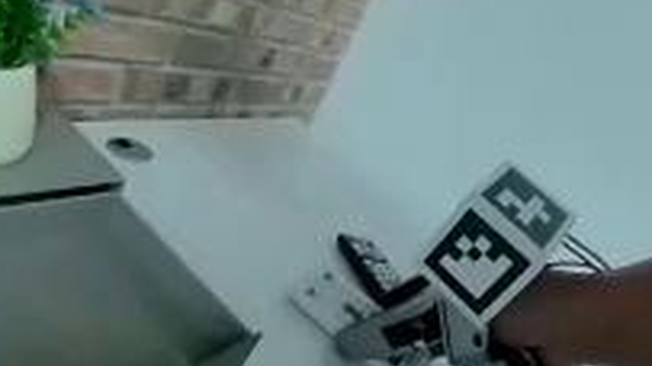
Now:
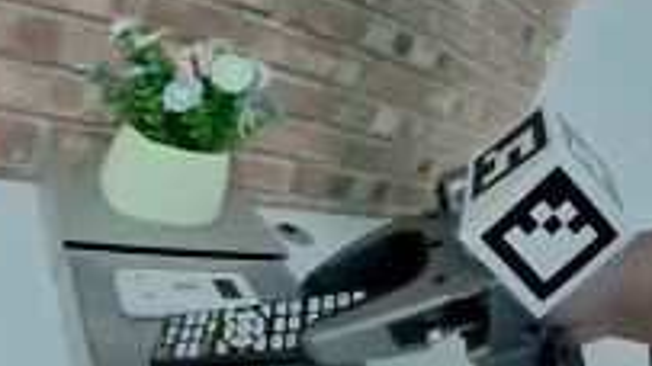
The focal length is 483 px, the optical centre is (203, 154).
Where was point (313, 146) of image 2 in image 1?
[144, 45]
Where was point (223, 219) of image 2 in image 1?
[37, 149]
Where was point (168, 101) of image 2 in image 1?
out of view
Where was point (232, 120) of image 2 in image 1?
[34, 21]
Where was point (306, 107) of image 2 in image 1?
[131, 0]
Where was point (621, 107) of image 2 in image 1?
out of view
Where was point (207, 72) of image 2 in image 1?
out of view
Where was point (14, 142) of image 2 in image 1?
out of view
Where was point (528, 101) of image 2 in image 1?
out of view
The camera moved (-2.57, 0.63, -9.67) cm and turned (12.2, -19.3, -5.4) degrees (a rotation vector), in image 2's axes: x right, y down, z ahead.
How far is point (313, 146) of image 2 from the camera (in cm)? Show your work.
Match in image 1: (144, 45)
Lens distortion: small
With the camera's turn undone = (144, 45) rotated by (-12.2, 19.3, 5.4) degrees = (314, 152)
Parallax in y = 152 - 146 = 6 px, too small to triangulate
Depth ~ 70.0 cm
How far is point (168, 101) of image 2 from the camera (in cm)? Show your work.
Match in image 1: out of view, so can't triangulate
Depth ~ 41.2 cm
